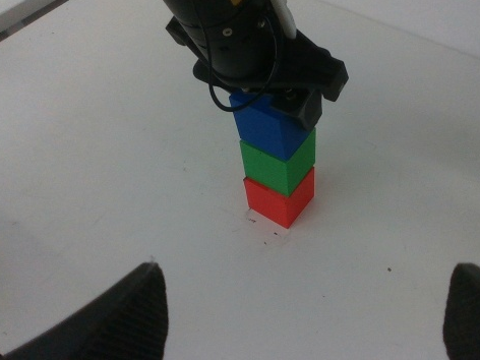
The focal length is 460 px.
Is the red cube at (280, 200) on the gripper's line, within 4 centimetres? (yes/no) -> no
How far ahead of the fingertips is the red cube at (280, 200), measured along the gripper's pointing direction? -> 0.30 metres
